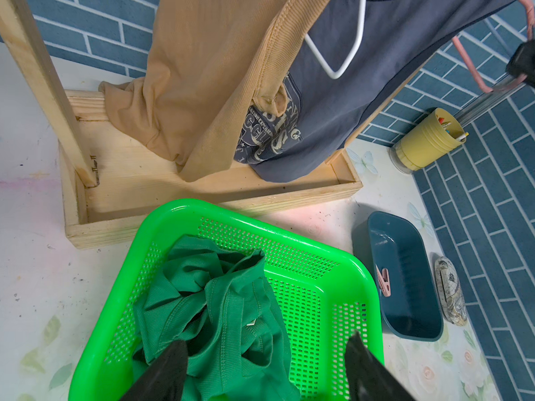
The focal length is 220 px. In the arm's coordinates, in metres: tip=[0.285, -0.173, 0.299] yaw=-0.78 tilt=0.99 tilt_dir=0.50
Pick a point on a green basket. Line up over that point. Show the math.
Green basket: pixel (321, 283)
Going straight down, the gripper lands at: (186, 338)
Gap right in the picture ~ 0.235 m
Gap up in the picture ~ 0.086 m
Picture right, in the arm's axes = (cos(yaw), sin(yaw)) = (cos(-0.78), sin(-0.78)) = (0.711, -0.703)
Picture up, in the arm's axes = (-sin(yaw), cos(yaw)) = (0.703, 0.711)
Move = gap right * picture right + gap up * picture up = 0.235 * (0.711, -0.703) + 0.086 * (0.703, 0.711) = (0.228, -0.104) m
Goal = tip + move = (0.285, -0.173) + (0.228, -0.104) = (0.513, -0.277) m
Distance to move = sqrt(0.228**2 + (-0.104)**2) = 0.251 m
Lined up before moving (within 0.02 m)? 0.251 >= 0.02, so no
